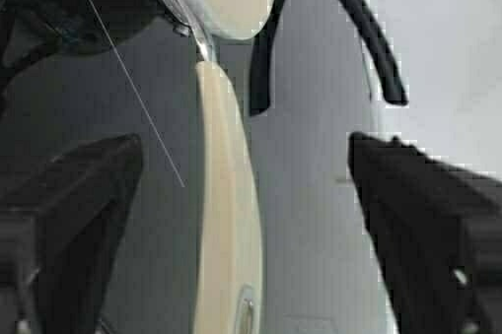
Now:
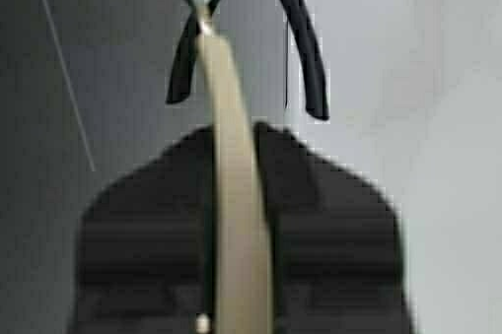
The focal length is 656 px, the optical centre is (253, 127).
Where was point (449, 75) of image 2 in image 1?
out of view
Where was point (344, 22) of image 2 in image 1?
[415, 6]
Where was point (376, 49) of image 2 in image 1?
[452, 27]
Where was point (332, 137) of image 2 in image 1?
[425, 121]
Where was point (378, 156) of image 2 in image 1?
[475, 132]
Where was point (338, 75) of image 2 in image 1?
[420, 59]
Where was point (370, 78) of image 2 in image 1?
[452, 56]
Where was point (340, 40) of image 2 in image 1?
[415, 25]
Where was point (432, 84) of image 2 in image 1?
out of view
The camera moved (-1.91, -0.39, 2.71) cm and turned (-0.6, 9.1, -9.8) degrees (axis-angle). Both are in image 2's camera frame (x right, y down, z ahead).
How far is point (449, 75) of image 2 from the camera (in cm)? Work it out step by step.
Same point in image 1: out of view, so can't triangulate
Depth by eye ≈ 84.3 cm
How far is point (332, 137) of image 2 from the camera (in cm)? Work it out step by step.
Same point in image 1: (425, 121)
Lens distortion: small
Corrected for the turn = (425, 121) rotated by (0.6, -9.1, 9.8) degrees = (317, 134)
Shift in x = 317 - 332 = -15 px
Pixels from centre = 317 - 253 = 64 px
Depth = (focal length * move right - pixels from centre * move ahead) / shift = (656 * (-1.91) - 64 * 2.71) / (-15) = (-1252.96 - 173.44) / (-15) = -1426.4 / (-15) = 95.1 cm
